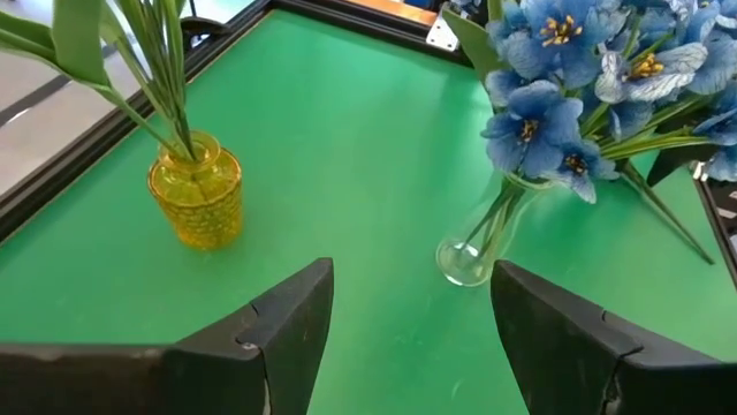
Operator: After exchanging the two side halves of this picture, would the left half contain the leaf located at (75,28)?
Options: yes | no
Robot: no
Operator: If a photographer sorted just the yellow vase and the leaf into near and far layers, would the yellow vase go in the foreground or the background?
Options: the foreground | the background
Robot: the background
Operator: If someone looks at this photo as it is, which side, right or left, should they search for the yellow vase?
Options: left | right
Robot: left
